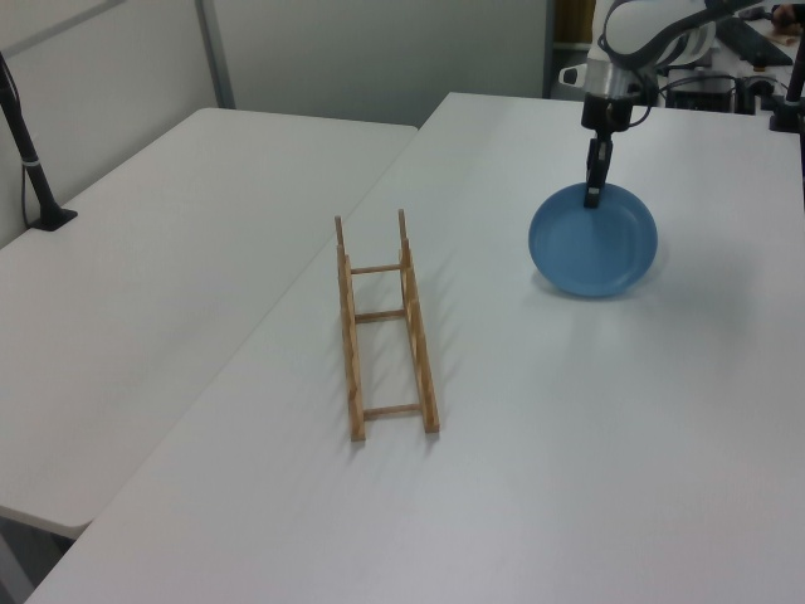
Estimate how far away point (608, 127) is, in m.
1.183
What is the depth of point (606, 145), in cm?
119.2
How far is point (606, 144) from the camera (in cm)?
119.3
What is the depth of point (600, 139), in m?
1.191
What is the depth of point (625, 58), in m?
1.033
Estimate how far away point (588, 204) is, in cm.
125.5
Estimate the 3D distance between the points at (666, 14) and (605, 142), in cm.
24.4
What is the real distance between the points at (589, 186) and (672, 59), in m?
0.249
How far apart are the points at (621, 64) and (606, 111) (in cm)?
12.9
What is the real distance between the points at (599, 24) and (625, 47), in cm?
13.7
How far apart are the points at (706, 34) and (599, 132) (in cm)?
20.2
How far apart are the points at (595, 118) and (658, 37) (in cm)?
20.1
